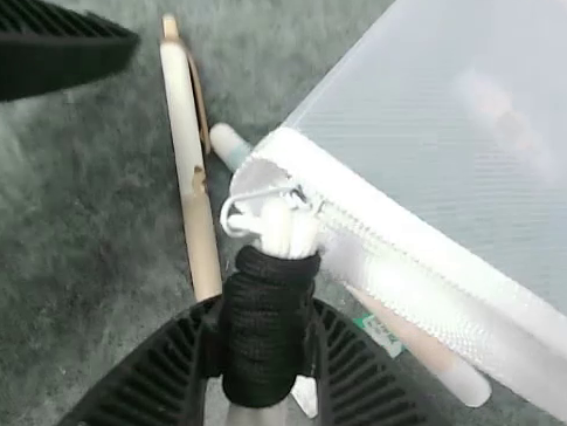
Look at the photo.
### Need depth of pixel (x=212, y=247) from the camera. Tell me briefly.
Looking through the camera, pixel (x=212, y=247) is about 8.1 inches away.

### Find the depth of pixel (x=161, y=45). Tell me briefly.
In camera coordinates, pixel (x=161, y=45) has a depth of 8.8 inches.

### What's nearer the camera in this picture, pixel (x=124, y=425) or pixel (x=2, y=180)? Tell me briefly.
Depth-wise, of pixel (x=124, y=425) and pixel (x=2, y=180), the nearer is pixel (x=124, y=425).

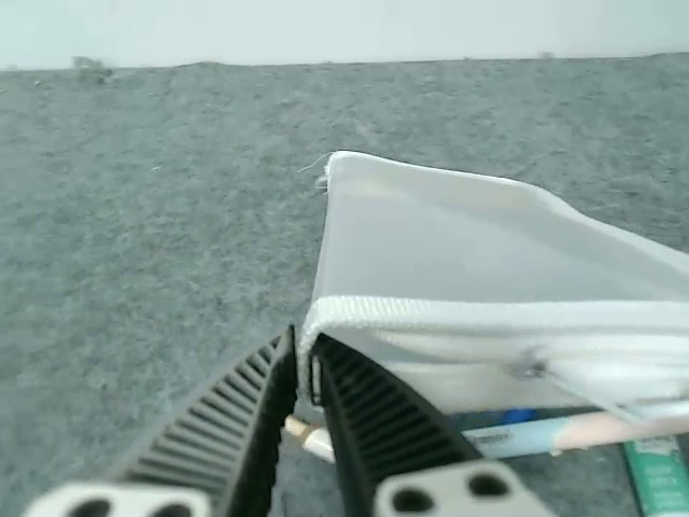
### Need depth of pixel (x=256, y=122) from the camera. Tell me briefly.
Looking through the camera, pixel (x=256, y=122) is about 14.9 inches away.

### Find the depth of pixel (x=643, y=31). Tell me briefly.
In camera coordinates, pixel (x=643, y=31) has a depth of 16.9 inches.

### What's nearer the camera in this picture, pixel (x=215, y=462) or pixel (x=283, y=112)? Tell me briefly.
Depth-wise, of pixel (x=215, y=462) and pixel (x=283, y=112), the nearer is pixel (x=215, y=462).

